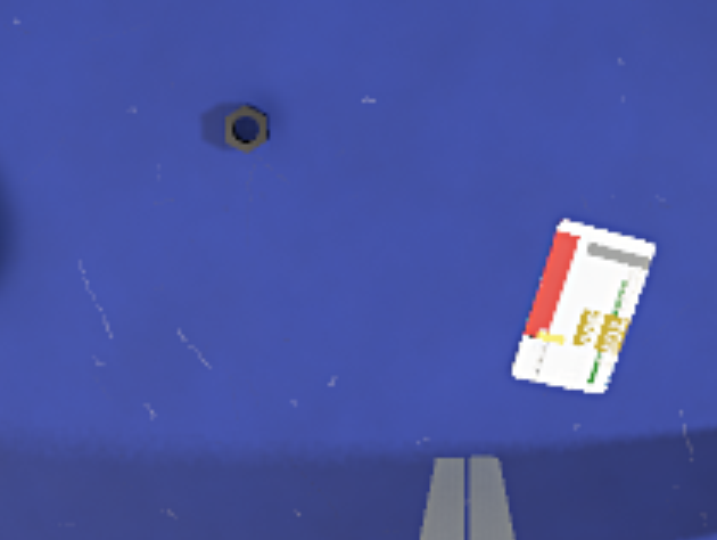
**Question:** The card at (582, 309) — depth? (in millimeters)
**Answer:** 386 mm

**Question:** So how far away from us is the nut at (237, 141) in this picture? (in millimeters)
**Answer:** 351 mm

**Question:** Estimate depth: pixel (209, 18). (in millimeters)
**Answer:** 344 mm

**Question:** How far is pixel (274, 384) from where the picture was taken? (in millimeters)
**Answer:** 396 mm

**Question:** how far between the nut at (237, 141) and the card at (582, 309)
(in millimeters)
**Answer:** 190 mm

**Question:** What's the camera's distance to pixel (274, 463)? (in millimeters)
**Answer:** 410 mm

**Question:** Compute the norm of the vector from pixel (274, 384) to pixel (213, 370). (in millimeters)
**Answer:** 32 mm

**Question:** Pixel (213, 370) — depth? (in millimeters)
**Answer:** 394 mm

